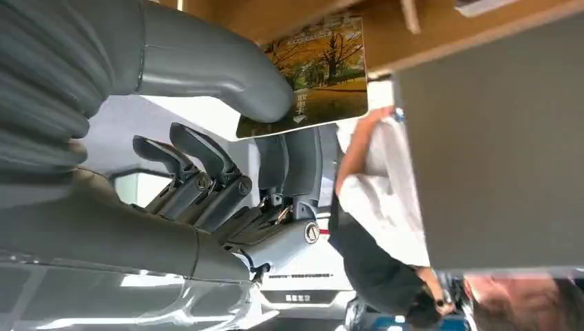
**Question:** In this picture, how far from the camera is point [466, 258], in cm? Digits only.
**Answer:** 20.1

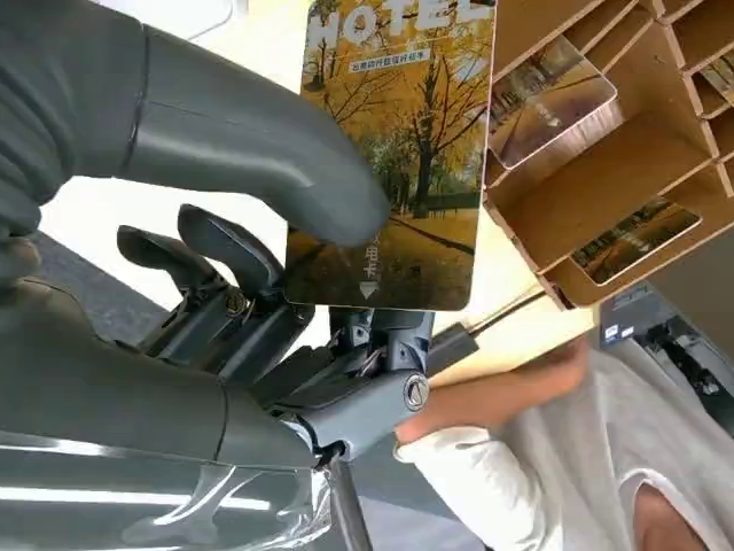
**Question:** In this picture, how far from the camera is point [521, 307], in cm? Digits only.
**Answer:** 51.8

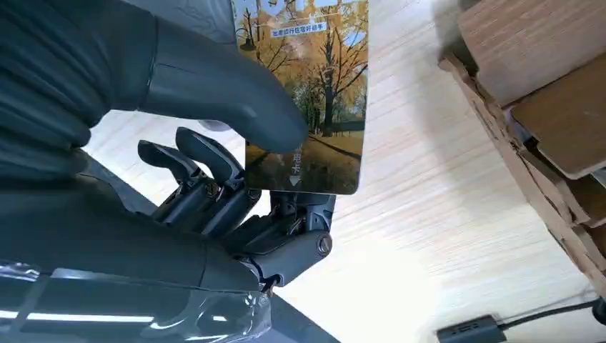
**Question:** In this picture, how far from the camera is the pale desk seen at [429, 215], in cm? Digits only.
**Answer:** 25.4

